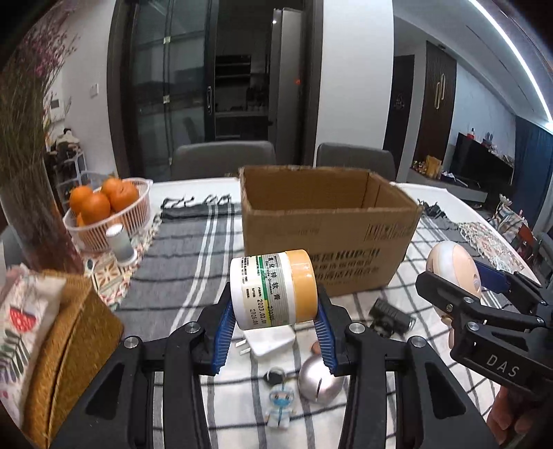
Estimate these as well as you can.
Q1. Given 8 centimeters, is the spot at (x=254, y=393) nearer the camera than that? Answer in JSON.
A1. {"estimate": false}

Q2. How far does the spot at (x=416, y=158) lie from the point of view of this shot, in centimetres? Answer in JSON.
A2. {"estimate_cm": 229.0}

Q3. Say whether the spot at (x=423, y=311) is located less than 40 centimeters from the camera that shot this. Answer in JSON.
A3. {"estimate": true}

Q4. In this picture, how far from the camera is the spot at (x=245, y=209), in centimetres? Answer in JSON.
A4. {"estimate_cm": 20.7}

